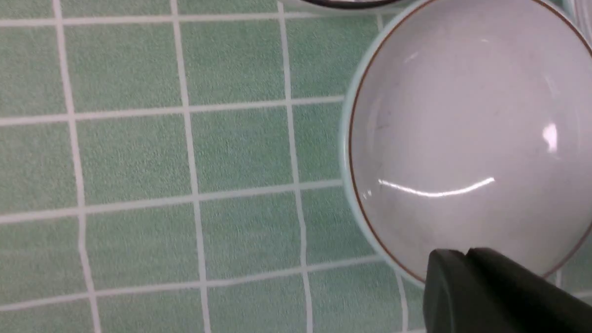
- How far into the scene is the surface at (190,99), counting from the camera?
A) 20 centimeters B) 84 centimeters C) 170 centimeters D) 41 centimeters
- A)
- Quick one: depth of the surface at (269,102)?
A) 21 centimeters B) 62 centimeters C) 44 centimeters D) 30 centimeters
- A)
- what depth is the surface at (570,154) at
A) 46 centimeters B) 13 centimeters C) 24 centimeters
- C)
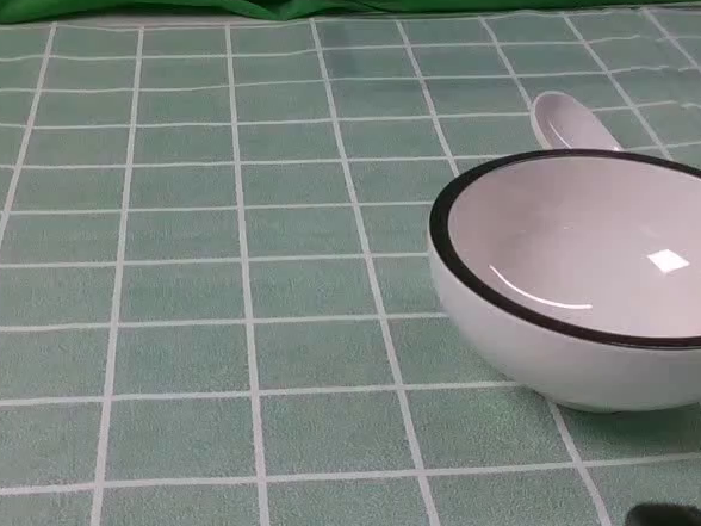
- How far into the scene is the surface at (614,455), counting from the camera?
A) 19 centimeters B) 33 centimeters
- B)
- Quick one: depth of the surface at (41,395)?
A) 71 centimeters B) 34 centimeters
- B)
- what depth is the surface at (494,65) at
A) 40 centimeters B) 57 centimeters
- B)
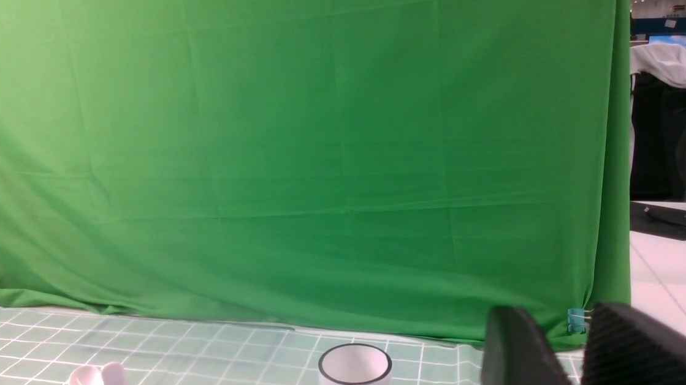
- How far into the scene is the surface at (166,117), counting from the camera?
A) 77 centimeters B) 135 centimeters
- A)
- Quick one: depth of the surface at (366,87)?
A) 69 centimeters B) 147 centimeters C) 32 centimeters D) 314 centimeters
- A)
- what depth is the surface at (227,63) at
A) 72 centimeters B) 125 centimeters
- A)
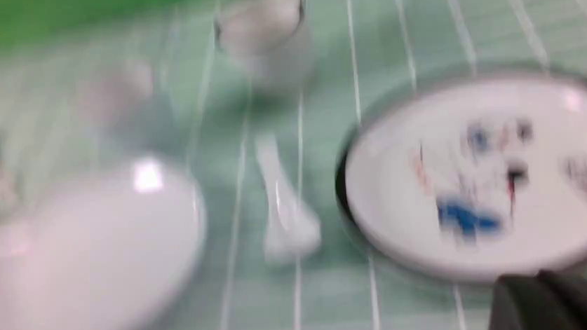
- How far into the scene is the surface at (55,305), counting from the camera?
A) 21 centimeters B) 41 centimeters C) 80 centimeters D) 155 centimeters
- B)
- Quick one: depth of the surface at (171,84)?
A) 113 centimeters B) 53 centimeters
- B)
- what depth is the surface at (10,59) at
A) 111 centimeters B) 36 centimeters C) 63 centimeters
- C)
